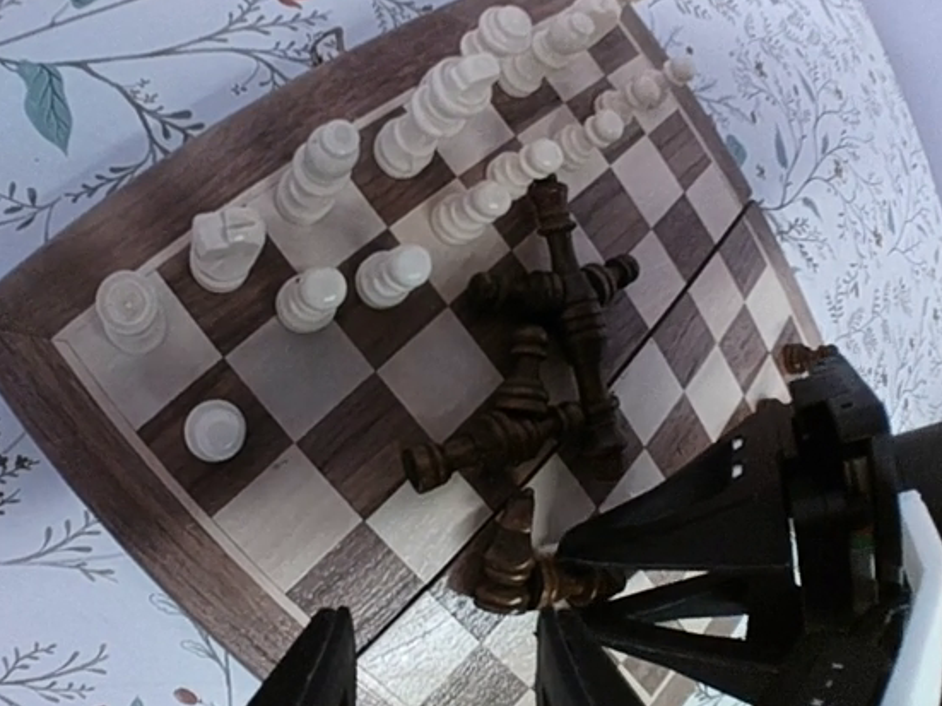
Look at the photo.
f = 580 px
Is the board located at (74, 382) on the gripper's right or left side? left
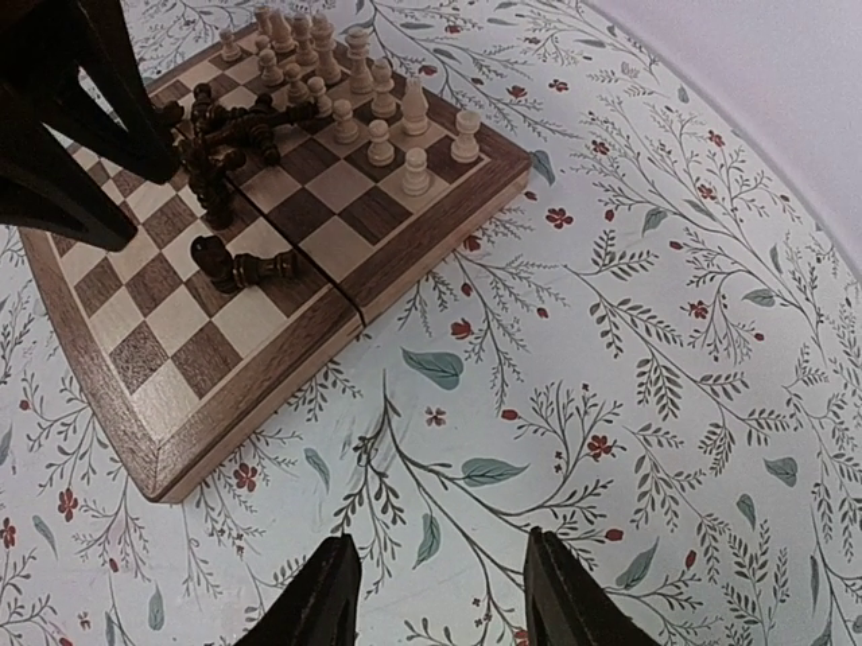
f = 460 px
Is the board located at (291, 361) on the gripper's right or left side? left
